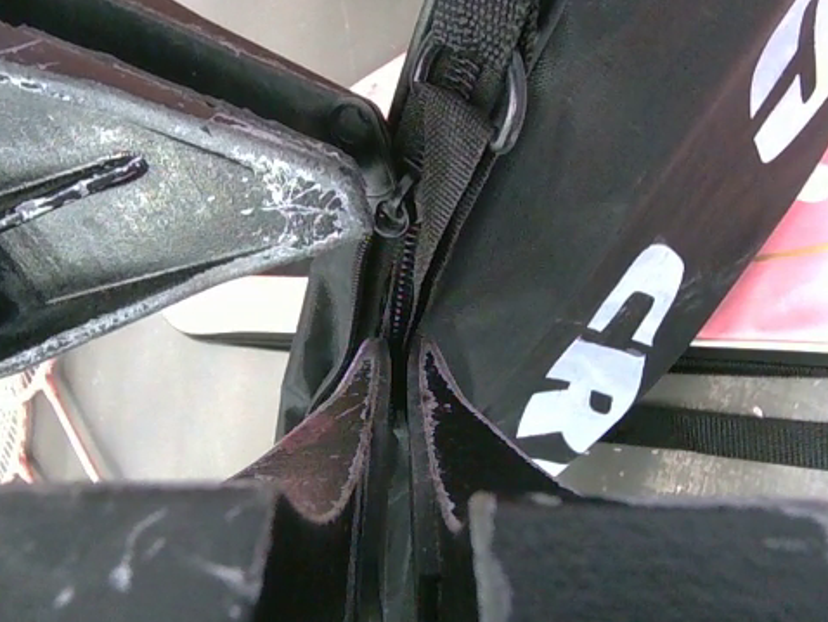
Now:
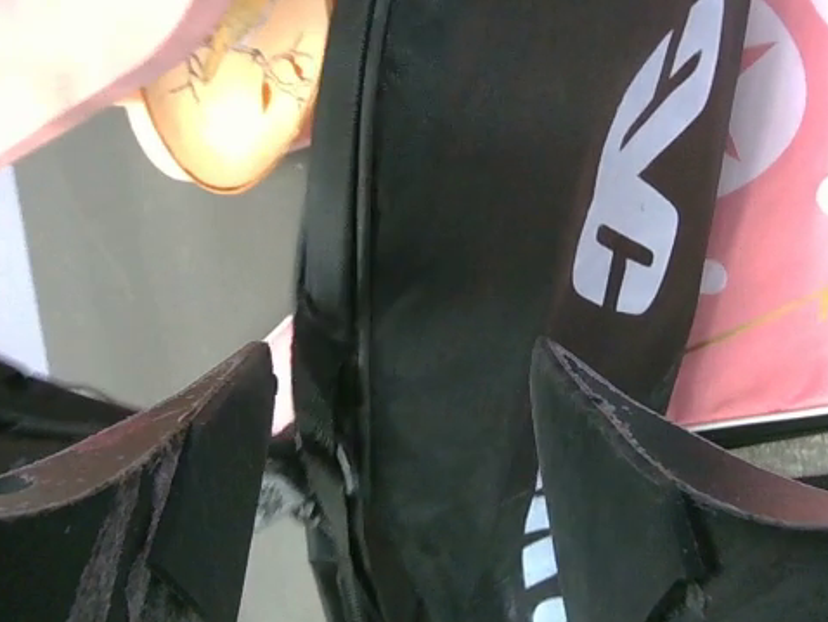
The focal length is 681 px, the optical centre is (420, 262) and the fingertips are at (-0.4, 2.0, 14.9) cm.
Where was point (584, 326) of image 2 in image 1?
[721, 141]
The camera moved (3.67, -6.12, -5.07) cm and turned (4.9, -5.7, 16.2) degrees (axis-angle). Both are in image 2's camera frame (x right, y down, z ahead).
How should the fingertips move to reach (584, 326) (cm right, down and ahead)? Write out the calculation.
Match in image 1: (721, 141)
Lens distortion: small
Without the rotation = (721, 141) rotated by (-4.9, 5.7, -16.2) degrees = (759, 104)
Parallax in y = 104 - 326 = -222 px
Pixels from centre = 104 - 262 = -158 px
Depth = (focal length × move down - pixels from centre × move ahead) / parallax = (681 × (-6.12) - (-158) × (-5.07)) / (-222) = (-4167.72 - 801.06) / (-222) = -4968.78 / (-222) = 22.4 cm
Right of the camera = (x - centre x) × depth / focal length = (584 - 420) × 22.4 / 681 = 5.4 cm
Down from the camera = (y - centre y) × depth / focal length = (326 - 262) × 22.4 / 681 = 2.1 cm
From the fingertips = (right, down, depth) - fingertips = (5.4, 2.1, 22.4) - (-0.4, 2.0, 14.9) = (5.8, 0.1, 7.5) cm
If I closed now, would that point be between the fingertips? no
